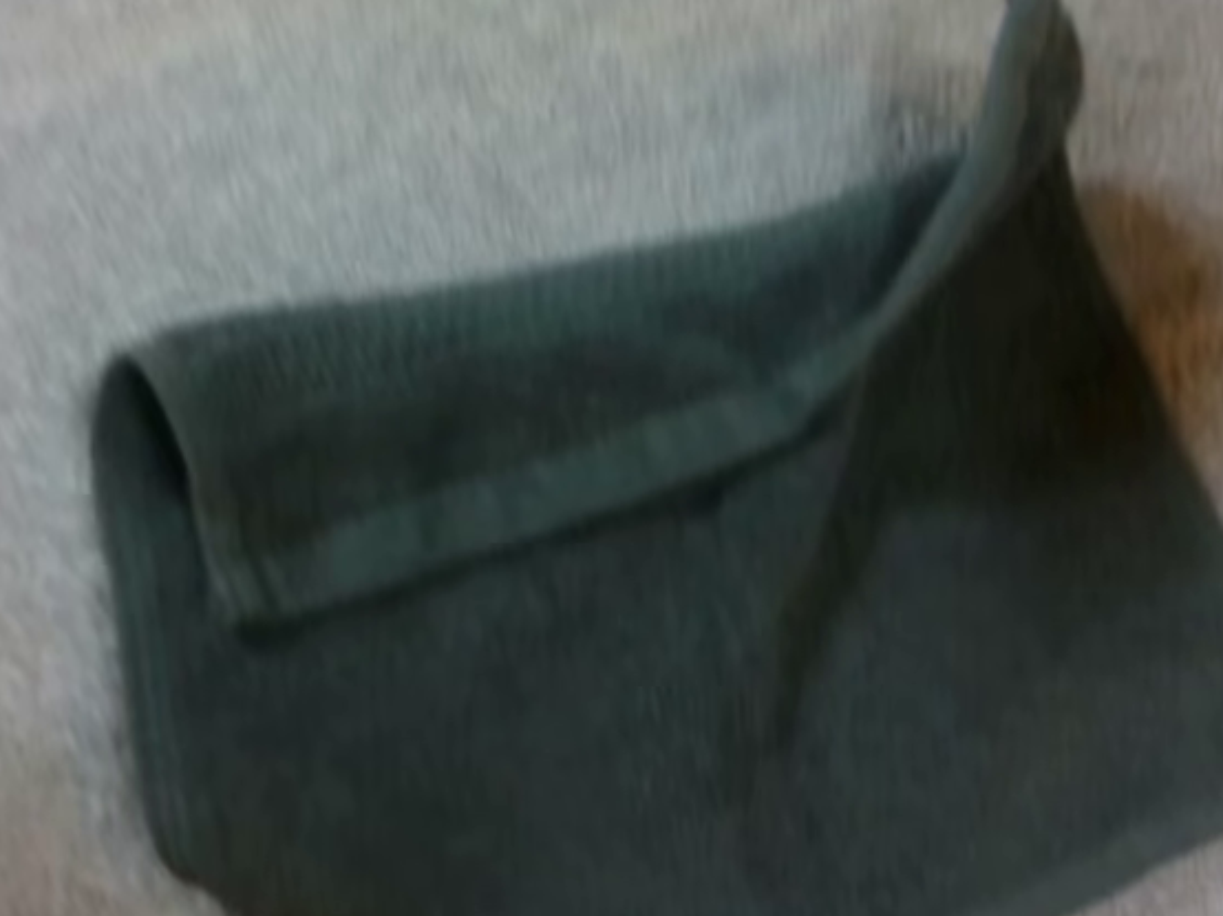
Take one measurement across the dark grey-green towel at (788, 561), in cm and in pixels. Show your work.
Physical size ≈ 25.1 cm
Endpoints: (149, 812), (1162, 415)
Apparent size = √((1162 - 149)² + (812 - 415)²) = 1088 px
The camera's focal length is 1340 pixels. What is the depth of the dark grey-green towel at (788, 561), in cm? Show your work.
Depth = focal length · physical size / apparent size = 1340 · 25.1 / 1088 = 30.9 cm
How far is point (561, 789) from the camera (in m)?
0.28
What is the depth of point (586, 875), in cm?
27.9
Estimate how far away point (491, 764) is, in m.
0.28
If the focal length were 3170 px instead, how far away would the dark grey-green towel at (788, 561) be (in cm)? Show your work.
Depth = focal length · physical size / apparent size = 3170 · 25.1 / 1088 = 73.1 cm
